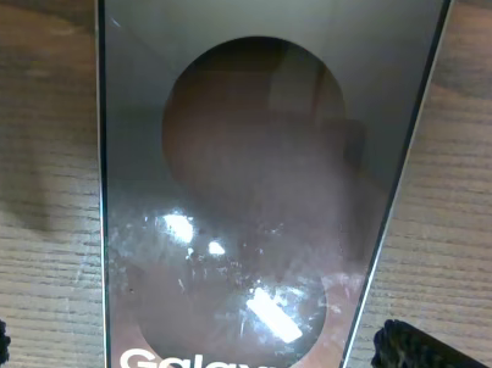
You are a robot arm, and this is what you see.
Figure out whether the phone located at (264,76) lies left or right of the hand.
Right!

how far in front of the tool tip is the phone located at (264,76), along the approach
Close to 3 centimeters.

